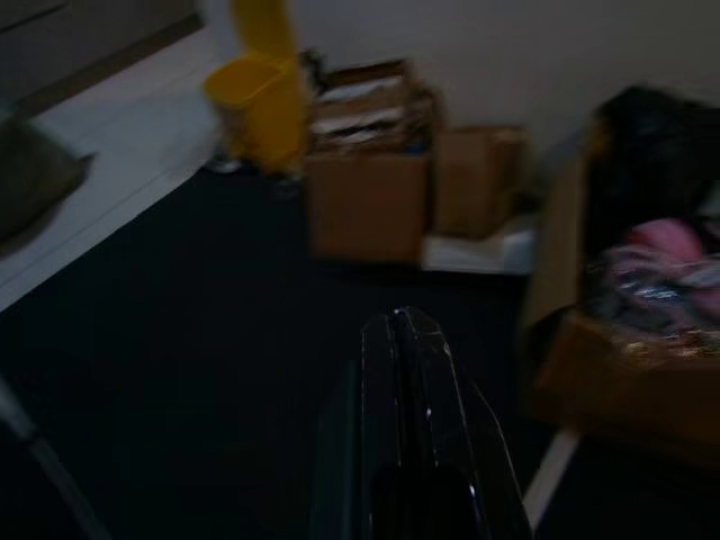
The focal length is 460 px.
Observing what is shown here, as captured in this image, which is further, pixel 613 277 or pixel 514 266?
pixel 514 266

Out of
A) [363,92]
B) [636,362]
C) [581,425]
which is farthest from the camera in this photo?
[363,92]

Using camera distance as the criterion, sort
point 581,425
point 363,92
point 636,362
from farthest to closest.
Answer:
point 363,92 → point 581,425 → point 636,362

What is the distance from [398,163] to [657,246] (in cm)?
47.3

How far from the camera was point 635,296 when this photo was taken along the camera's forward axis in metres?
0.611

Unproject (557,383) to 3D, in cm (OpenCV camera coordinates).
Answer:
(28.2, 16.6, 66.5)

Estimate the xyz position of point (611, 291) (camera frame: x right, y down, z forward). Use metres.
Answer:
(0.350, 0.033, 0.645)

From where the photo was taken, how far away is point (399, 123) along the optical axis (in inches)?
35.41

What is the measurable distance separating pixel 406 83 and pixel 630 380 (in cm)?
69.0

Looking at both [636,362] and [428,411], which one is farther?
[636,362]

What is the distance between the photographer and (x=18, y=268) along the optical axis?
49.99 inches

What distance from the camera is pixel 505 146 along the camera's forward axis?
901 mm

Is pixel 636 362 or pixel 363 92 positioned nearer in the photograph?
pixel 636 362

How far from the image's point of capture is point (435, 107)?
3.291 ft

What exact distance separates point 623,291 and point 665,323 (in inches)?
3.09

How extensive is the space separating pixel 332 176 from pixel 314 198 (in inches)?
2.64

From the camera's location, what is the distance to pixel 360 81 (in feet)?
3.251

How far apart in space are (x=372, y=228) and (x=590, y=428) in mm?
551

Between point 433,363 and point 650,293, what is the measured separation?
633 mm

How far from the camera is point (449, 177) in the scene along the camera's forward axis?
908 millimetres

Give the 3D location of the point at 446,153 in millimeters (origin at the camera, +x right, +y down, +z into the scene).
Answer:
(161, -224, 892)

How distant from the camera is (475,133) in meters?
0.873

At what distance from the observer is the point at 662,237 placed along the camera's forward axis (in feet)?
2.077
